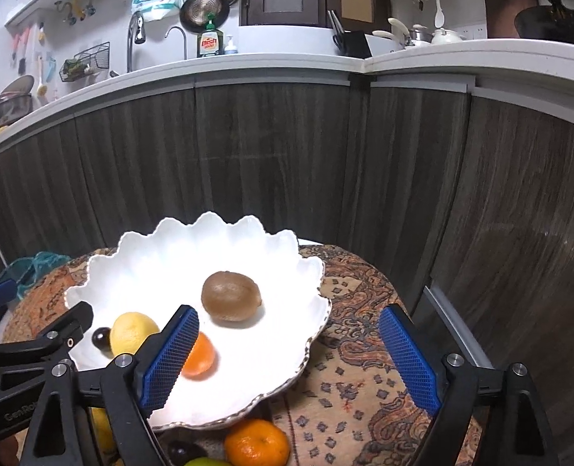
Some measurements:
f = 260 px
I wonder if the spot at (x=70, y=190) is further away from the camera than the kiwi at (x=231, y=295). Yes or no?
yes
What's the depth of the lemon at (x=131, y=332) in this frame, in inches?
about 7.3 inches
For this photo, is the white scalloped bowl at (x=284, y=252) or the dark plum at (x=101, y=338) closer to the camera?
the dark plum
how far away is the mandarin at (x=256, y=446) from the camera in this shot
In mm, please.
about 128 millimeters
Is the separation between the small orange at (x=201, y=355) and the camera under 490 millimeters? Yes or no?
yes
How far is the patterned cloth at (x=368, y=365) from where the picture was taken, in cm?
about 22.0 centimeters
